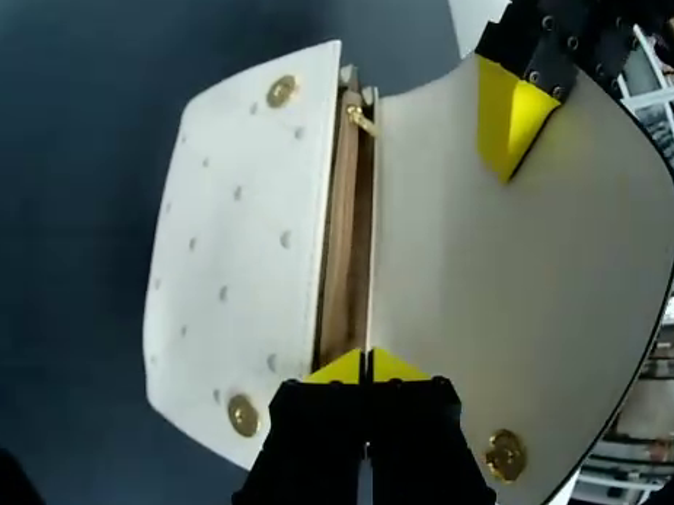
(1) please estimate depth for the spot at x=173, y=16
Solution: 0.201 meters.
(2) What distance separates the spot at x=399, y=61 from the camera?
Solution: 0.350 meters.
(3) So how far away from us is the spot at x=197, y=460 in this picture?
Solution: 0.200 meters.
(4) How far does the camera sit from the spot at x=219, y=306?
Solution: 0.124 meters.
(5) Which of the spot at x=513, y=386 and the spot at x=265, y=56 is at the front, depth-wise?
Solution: The spot at x=513, y=386.
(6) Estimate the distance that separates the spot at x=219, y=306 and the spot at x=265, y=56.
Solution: 0.251 meters.
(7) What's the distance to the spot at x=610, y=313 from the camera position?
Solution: 0.052 meters.
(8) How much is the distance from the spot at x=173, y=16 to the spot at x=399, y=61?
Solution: 0.287 meters.
